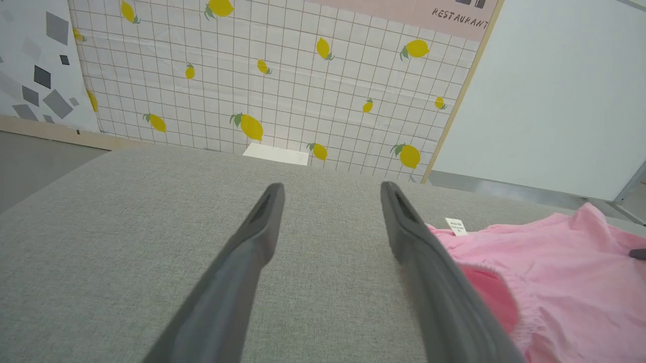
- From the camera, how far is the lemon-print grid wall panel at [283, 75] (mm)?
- I'd estimate 789mm.
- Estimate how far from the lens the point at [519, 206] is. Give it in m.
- 0.408m from the camera.
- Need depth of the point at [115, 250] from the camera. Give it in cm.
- 21.2cm, roughly.
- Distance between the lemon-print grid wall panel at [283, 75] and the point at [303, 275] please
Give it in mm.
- About 704mm, straight-line.
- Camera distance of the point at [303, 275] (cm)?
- Estimated at 22.0cm.
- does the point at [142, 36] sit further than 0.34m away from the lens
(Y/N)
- Y
